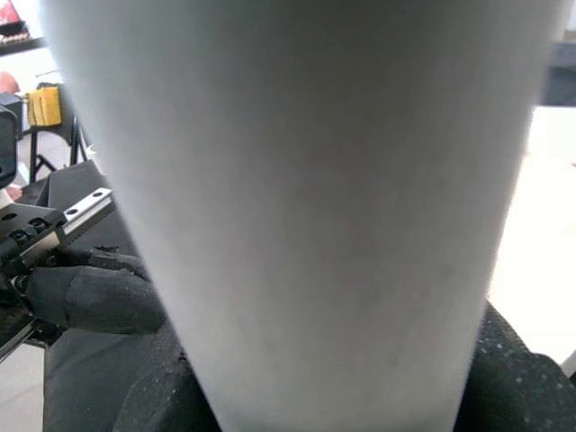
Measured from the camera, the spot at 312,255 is 4.4 cm away.
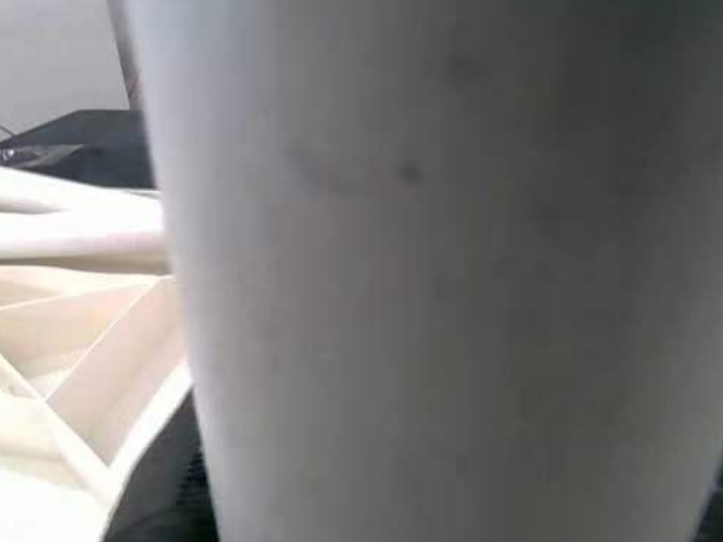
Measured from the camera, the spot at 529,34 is 3.8 cm away.
